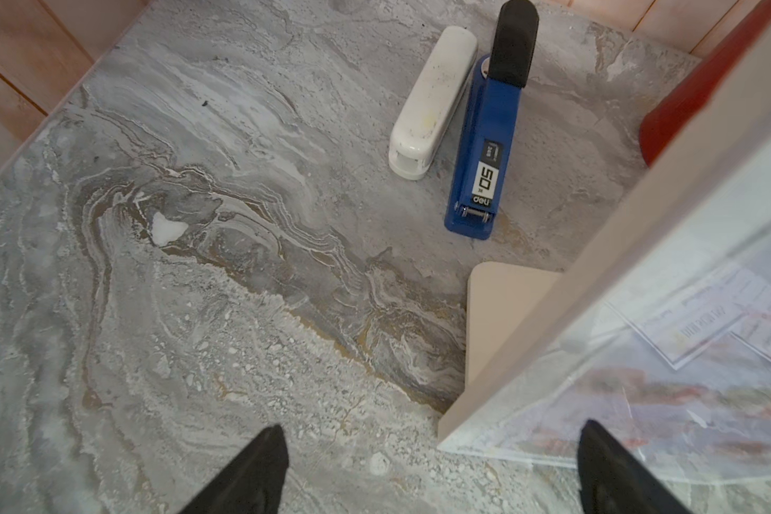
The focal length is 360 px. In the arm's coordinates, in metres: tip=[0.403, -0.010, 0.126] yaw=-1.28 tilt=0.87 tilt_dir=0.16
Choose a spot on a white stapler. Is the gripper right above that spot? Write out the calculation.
White stapler: at (431, 105)
Spot straight below the gripper: (400, 415)
Gap right in the image ≈ 0.012 m
Gap up in the image ≈ 0.170 m
Image right, in the arm's axes = (cos(yaw), sin(yaw)) = (cos(-1.28), sin(-1.28)) = (0.287, -0.958)
Image up, in the arm's axes = (-sin(yaw), cos(yaw)) = (0.958, 0.287)
Move = gap right × image right + gap up × image up = 0.012 × (0.287, -0.958) + 0.170 × (0.958, 0.287) = (0.166, 0.037) m
New position = tip + move = (0.403, -0.010) + (0.166, 0.037) = (0.569, 0.027) m
Distance to move = √(0.166² + 0.037²) = 0.170 m
Lined up (within 0.02 m)? 0.170 ≥ 0.02, so no
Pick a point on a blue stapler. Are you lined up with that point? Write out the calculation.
Blue stapler: at (482, 144)
Spot straight below the gripper: (400, 415)
Gap right in the image ≈ 0.044 m
Gap up in the image ≈ 0.142 m
Image right, in the arm's axes = (cos(yaw), sin(yaw)) = (cos(-1.28), sin(-1.28)) = (0.287, -0.958)
Image up, in the arm's axes = (-sin(yaw), cos(yaw)) = (0.958, 0.287)
Move = gap right × image right + gap up × image up = 0.044 × (0.287, -0.958) + 0.142 × (0.958, 0.287) = (0.149, -0.001) m
New position = tip + move = (0.403, -0.010) + (0.149, -0.001) = (0.552, -0.011) m
Distance to move = √(0.149² + (-0.001)²) = 0.149 m
Lined up (within 0.02 m)? 0.149 ≥ 0.02, so no
